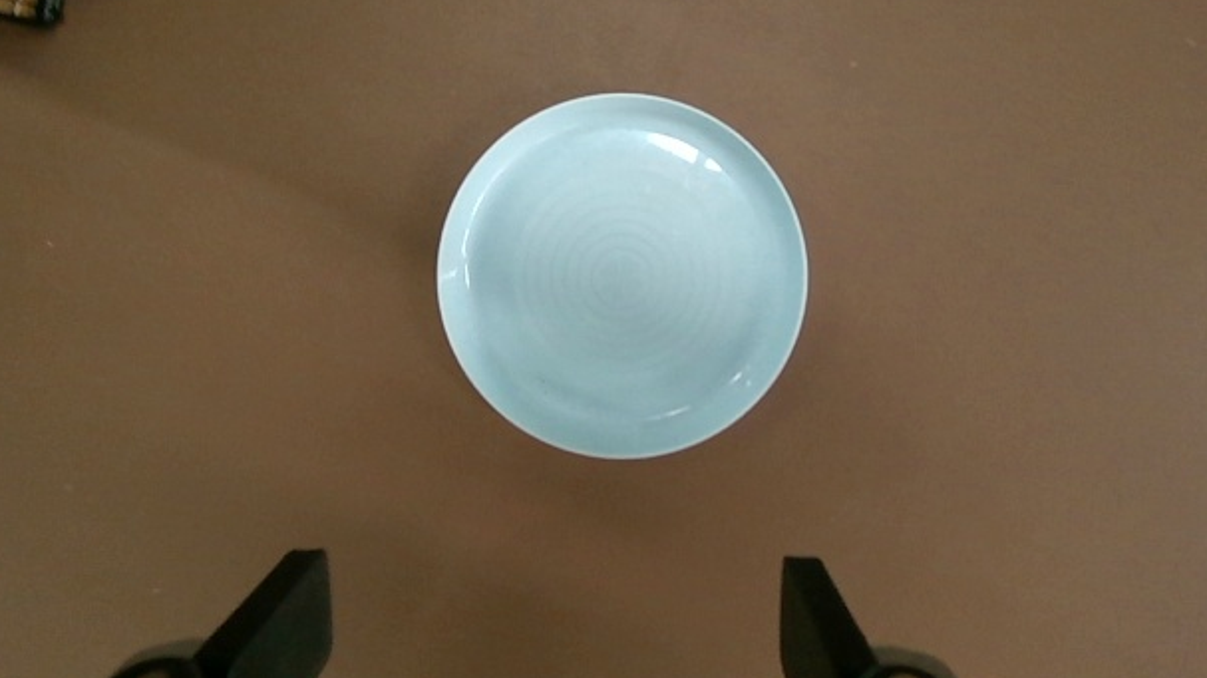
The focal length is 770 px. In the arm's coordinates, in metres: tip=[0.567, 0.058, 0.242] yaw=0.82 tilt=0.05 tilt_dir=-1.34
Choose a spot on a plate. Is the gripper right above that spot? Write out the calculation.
Plate: at (623, 253)
Spot straight below the gripper: (601, 336)
Gap right in the image ≈ 0.012 m
Gap up in the image ≈ 0.043 m
Image right, in the arm's axes = (cos(yaw), sin(yaw)) = (cos(0.82), sin(0.82)) = (0.682, 0.731)
Image up, in the arm's axes = (-sin(yaw), cos(yaw)) = (-0.731, 0.682)
Move = gap right · image right + gap up · image up = 0.012 · (0.682, 0.731) + 0.043 · (-0.731, 0.682) = (-0.023, 0.038) m
Goal = tip + move = (0.567, 0.058) + (-0.023, 0.038) = (0.544, 0.096) m
Distance to move = √((-0.023)² + 0.038²) = 0.044 m
Lined up (within 0.02 m)? 0.044 ≥ 0.02, so no
